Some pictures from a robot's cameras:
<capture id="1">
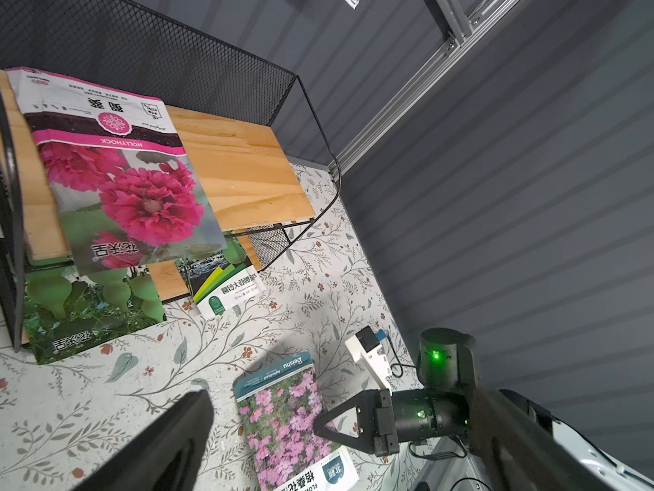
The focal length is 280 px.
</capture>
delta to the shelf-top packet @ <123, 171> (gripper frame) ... Left by 7.2 inches; up by 1.4 inches; forward by 6.9 inches.
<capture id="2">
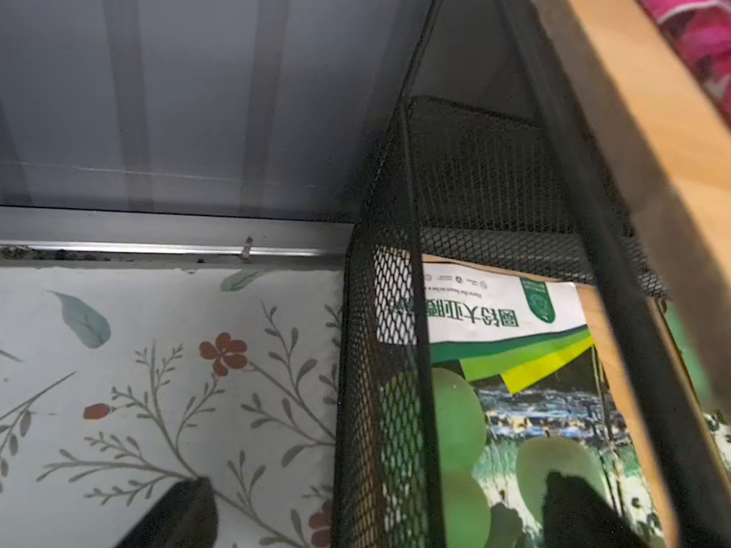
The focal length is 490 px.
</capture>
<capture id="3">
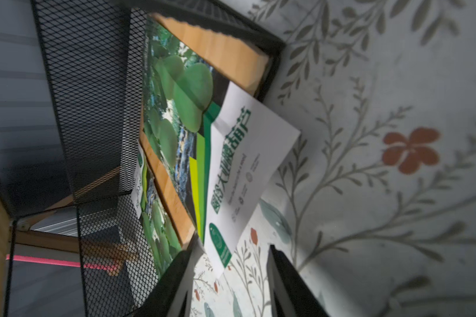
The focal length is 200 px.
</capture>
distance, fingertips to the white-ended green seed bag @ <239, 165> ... 1.7 inches.
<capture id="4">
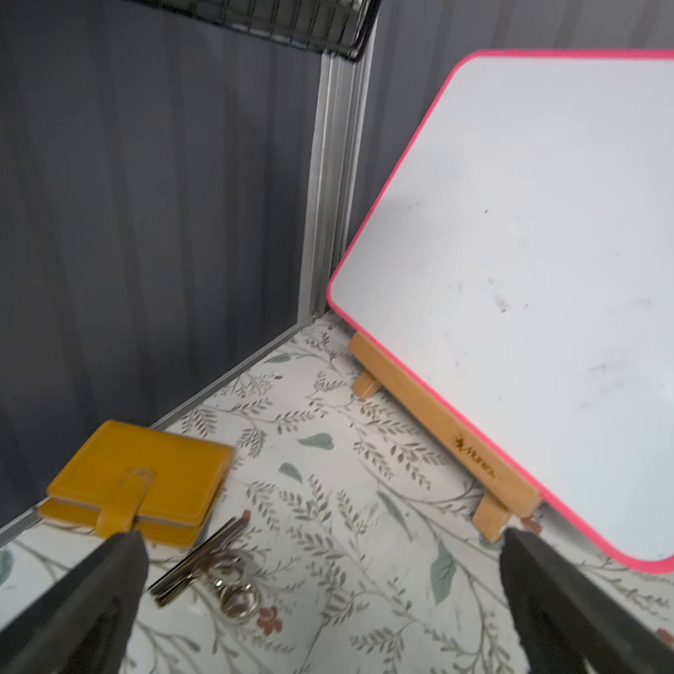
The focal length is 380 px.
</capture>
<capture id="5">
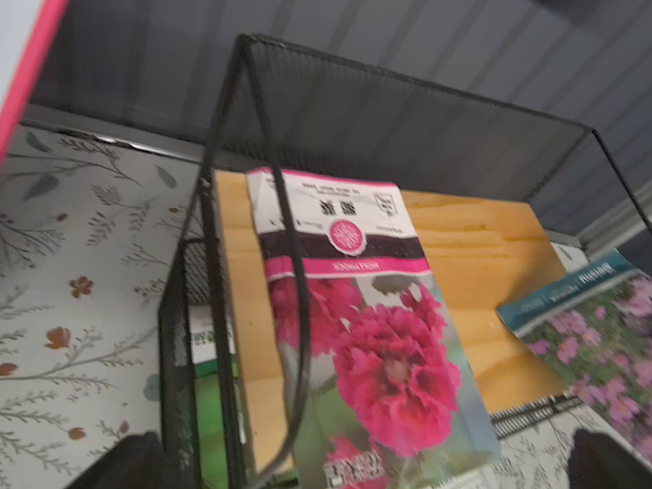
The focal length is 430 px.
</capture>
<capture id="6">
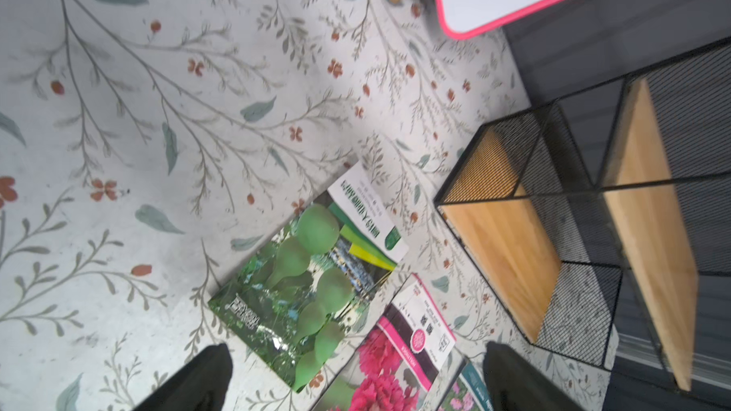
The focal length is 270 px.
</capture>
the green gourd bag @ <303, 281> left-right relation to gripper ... Left.
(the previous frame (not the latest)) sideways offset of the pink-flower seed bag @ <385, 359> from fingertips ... Right by 0.5 inches.
